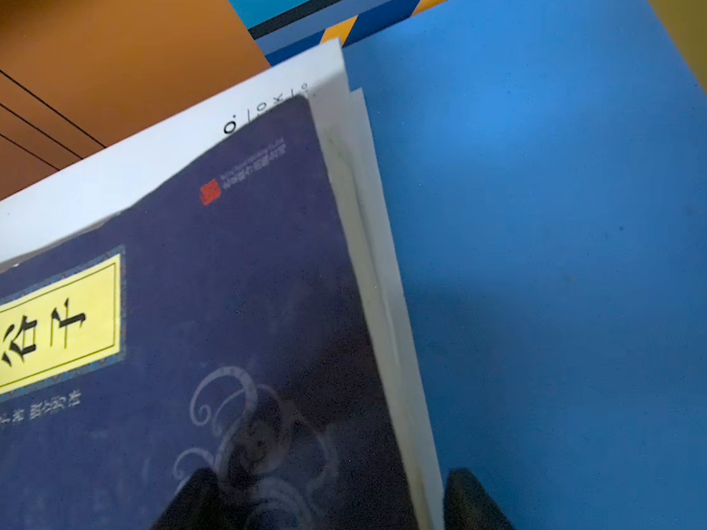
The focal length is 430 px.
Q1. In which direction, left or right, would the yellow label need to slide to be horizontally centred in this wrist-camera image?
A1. Right.

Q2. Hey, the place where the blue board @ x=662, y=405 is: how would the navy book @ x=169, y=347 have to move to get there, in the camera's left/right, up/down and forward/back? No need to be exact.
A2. 12 cm right, 1 cm down, 1 cm back.

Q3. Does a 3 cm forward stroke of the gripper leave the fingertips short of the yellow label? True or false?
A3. True.

